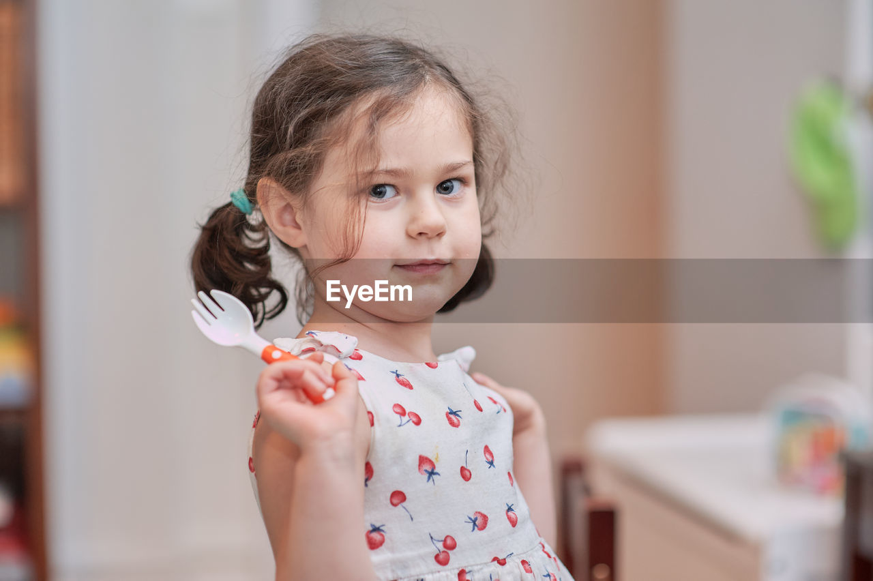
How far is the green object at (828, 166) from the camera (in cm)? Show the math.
Edges: (819, 81), (834, 252)
Actual span ≈ 31.0 cm
Apparent span = sqrt((834 - 819)^2 + (252 - 81)^2) = 172 px
Focal length ≈ 2030 px
Distance = focal length * actual span / apparent span = 2030 * 31.0 / 172 = 365.9 cm
